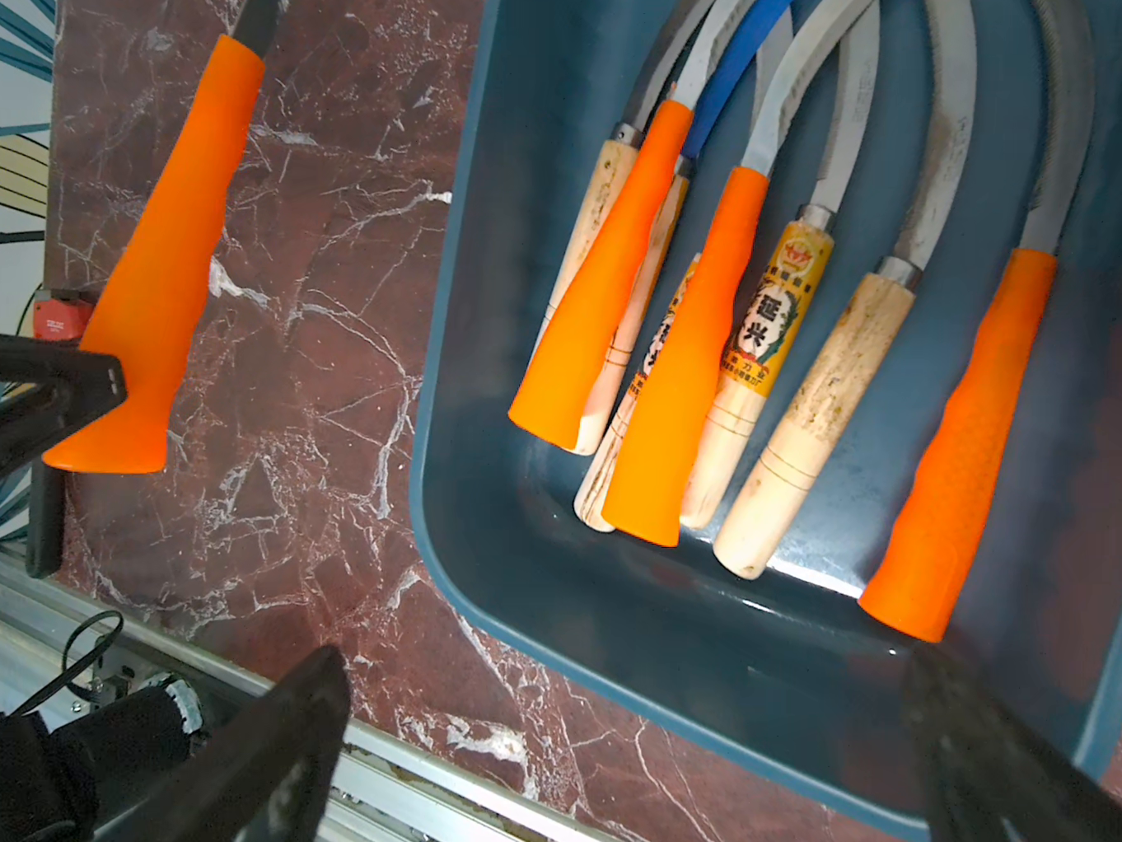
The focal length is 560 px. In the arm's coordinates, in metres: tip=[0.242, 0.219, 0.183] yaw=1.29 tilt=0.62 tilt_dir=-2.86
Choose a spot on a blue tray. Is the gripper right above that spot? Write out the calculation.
Blue tray: at (763, 667)
Where the gripper would land: (749, 507)
Error right in the picture: about 0.006 m
Error up in the picture: about -0.059 m
Picture right, in the arm's axes = (cos(yaw), sin(yaw)) = (cos(1.29), sin(1.29)) = (0.277, 0.961)
Picture up, in the arm's axes = (-sin(yaw), cos(yaw)) = (-0.961, 0.277)
Move = error right * picture right + error up * picture up = 0.006 * (0.277, 0.961) + (-0.059) * (-0.961, 0.277) = (0.058, -0.011) m
Goal = tip + move = (0.242, 0.219) + (0.058, -0.011) = (0.300, 0.208) m
Length of the move = sqrt(0.058^2 + (-0.011)^2) = 0.059 m
Lined up (within 0.02 m)? 0.059 >= 0.02, so no
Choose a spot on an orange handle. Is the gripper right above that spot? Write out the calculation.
Orange handle: at (911, 592)
Where the gripper would land: (749, 507)
Error right in the picture: about 0.061 m
Error up in the picture: about -0.026 m
Picture right, in the arm's axes = (cos(yaw), sin(yaw)) = (cos(1.29), sin(1.29)) = (0.277, 0.961)
Picture up, in the arm's axes = (-sin(yaw), cos(yaw)) = (-0.961, 0.277)
Move = error right * picture right + error up * picture up = 0.061 * (0.277, 0.961) + (-0.026) * (-0.961, 0.277) = (0.042, 0.051) m
Goal = tip + move = (0.242, 0.219) + (0.042, 0.051) = (0.284, 0.270) m
Length of the move = sqrt(0.042^2 + 0.051^2) = 0.066 m
Lined up (within 0.02 m)? 0.066 >= 0.02, so no
